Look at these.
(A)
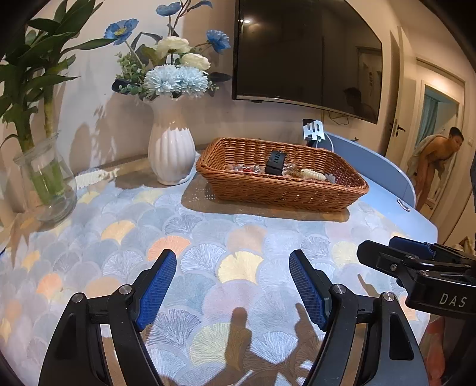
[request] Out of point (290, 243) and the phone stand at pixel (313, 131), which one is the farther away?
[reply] the phone stand at pixel (313, 131)
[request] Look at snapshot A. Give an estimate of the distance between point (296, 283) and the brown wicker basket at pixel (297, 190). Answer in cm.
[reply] 18.0cm
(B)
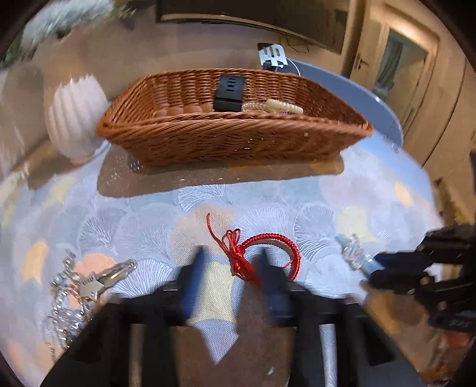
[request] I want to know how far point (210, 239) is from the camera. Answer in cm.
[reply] 13.6cm
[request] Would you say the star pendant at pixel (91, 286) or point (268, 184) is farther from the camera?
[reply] point (268, 184)
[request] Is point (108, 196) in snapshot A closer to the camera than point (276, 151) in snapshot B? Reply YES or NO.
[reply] NO
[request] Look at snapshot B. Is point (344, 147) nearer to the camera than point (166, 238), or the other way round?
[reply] point (166, 238)
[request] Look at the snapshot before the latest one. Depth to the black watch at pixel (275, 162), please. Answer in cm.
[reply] 26.9cm
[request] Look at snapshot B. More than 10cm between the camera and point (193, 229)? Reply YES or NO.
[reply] YES
